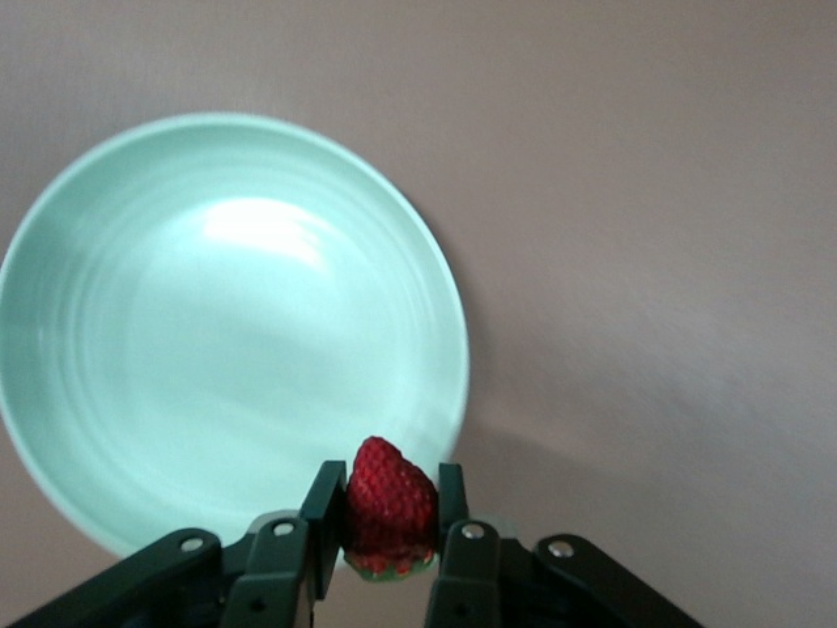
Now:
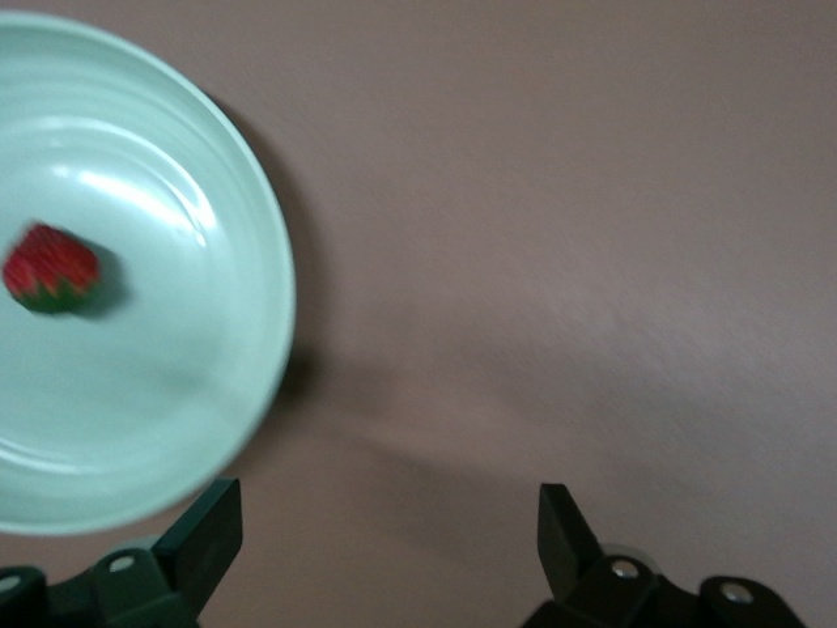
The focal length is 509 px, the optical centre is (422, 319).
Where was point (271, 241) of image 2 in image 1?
[448, 332]
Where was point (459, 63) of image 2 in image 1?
[626, 166]
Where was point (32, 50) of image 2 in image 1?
[243, 144]
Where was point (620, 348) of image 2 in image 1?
[752, 442]
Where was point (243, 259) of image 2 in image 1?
[414, 343]
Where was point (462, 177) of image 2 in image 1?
[619, 273]
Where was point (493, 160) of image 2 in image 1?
[650, 259]
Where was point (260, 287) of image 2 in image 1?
[431, 371]
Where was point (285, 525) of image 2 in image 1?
[423, 583]
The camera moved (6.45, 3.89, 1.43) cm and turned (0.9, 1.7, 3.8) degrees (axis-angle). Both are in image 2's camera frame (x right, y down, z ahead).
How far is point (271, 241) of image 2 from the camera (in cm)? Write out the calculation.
In image 1: (448, 332)
Lens distortion: small
Corrected for the turn = (448, 332) rotated by (-0.9, -1.7, -3.8) degrees = (434, 339)
Shift in x = 434 - 271 = 163 px
Pixels from centre = 434 - 422 = 12 px
Depth = (focal length * move right - pixels from centre * move ahead) / shift = (509 * 6.45 - 12 * 1.43) / 163 = (3283.05 - 17.16) / 163 = 3265.89 / 163 = 20.0 cm
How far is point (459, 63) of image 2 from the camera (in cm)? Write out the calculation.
In image 1: (626, 166)
Lens distortion: small
Corrected for the turn = (626, 166) rotated by (-0.9, -1.7, -3.8) degrees = (598, 164)
Shift in x = 598 - 459 = 139 px
Pixels from centre = 598 - 422 = 176 px
Depth = (focal length * move right - pixels from centre * move ahead) / shift = (509 * 6.45 - 176 * 1.43) / 139 = (3283.05 - 251.68) / 139 = 3031.37 / 139 = 21.8 cm
